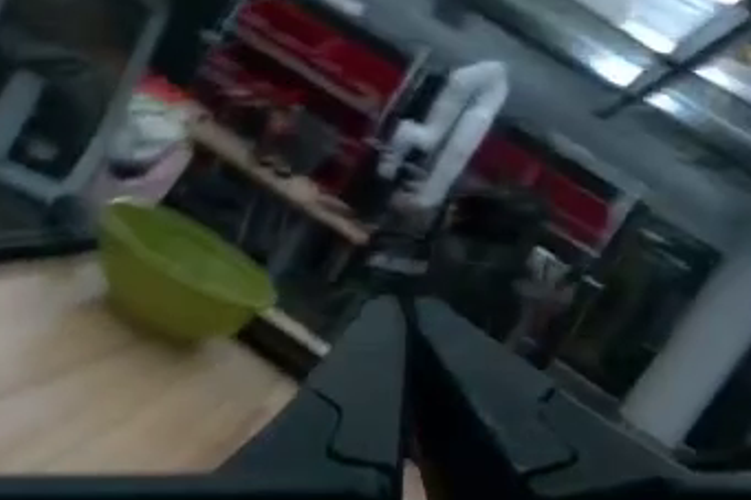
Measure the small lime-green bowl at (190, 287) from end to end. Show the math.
Actual size ≈ 15.9 cm
Endpoints: (99, 239), (253, 316)
Size in the image = √((253 - 99)² + (316 - 239)²) = 172 px
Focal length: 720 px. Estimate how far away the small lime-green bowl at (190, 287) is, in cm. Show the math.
Distance = focal length · actual size / size in the image = 720 · 15.9 / 172 = 66.6 cm
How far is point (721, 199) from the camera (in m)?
4.401
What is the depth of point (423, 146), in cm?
271.0
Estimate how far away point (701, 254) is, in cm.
438.9
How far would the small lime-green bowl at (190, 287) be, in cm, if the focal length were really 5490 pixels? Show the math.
Distance = focal length · actual size / size in the image = 5490 · 15.9 / 172 = 507.5 cm
